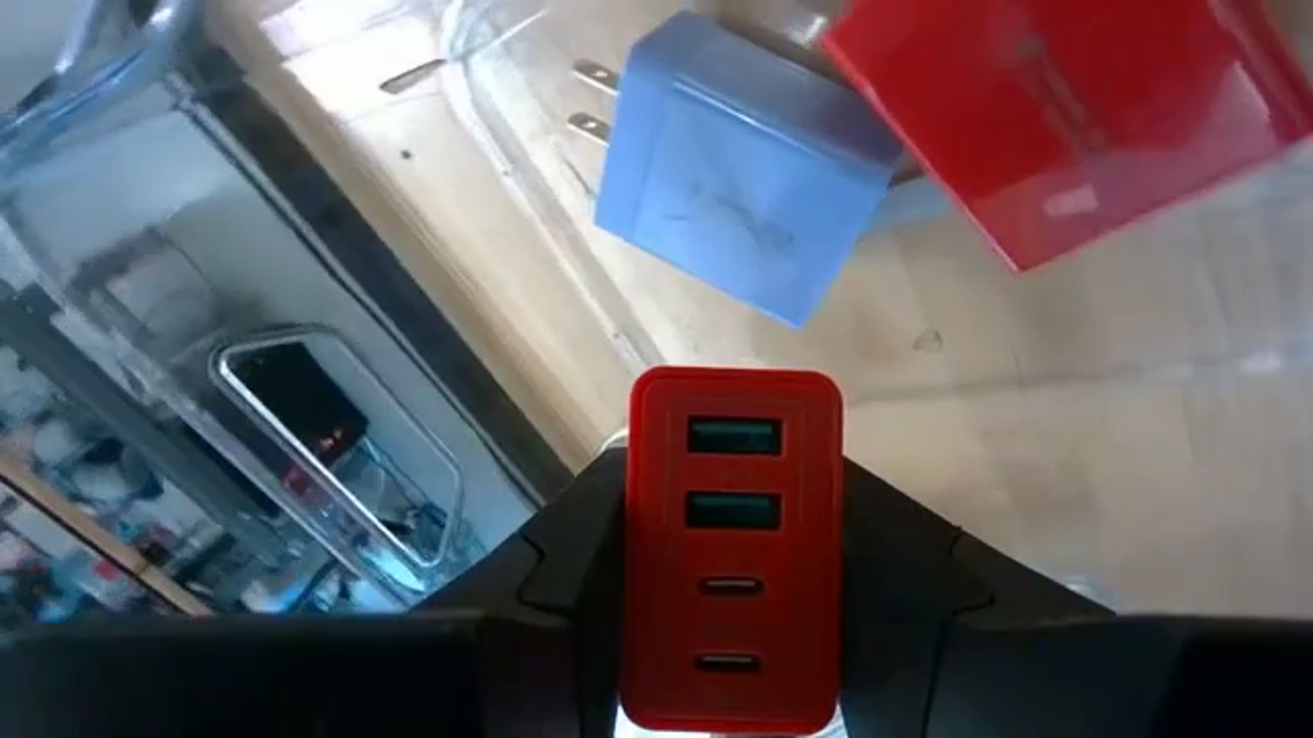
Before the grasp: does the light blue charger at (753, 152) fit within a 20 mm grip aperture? No.
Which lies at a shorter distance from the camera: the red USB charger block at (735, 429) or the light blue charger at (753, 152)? The red USB charger block.
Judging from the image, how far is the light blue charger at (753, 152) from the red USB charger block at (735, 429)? 61 mm.
